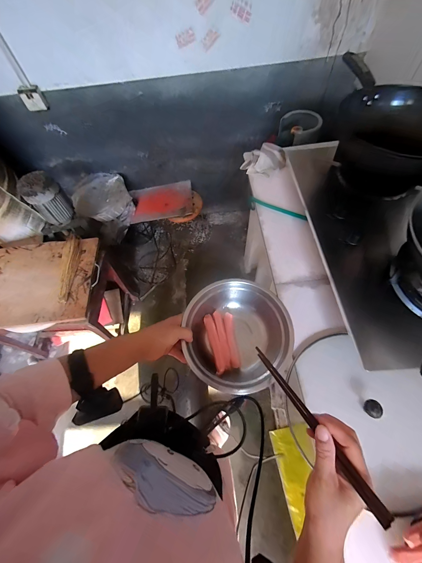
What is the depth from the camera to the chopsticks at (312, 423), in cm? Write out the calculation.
Edge pixels: (256, 350), (390, 526)
Physical span across the line of sight ≈ 31.4 cm
Span in pixels = sqrt((390 - 256)^2 + (526 - 350)^2) = 221 px
Focal length ≈ 230 px
Depth = focal length * physical span / span in pixels = 230 * 31.4 / 221 = 32.7 cm
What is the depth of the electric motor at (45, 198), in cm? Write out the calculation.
Edge pixels: (22, 176), (71, 221)
Physical span across the line of sight ≈ 29.8 cm
Span in pixels = sqrt((71 - 22)^2 + (221 - 176)^2) = 67 px
Depth = focal length * physical span / span in pixels = 230 * 29.8 / 67 = 102.3 cm
